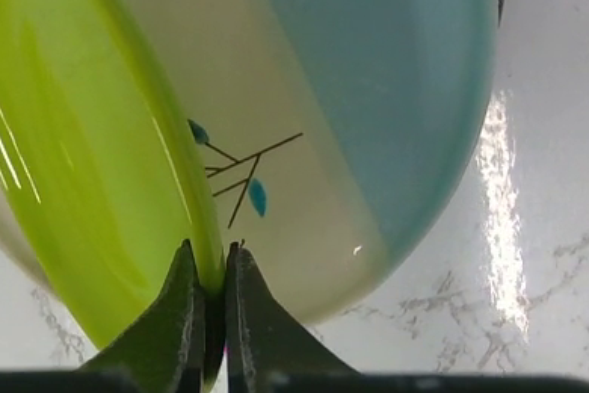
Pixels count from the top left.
Prompt: Which way is the lime-green plate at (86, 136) from the gripper, left or right?
1. left 2. right
Response: 1

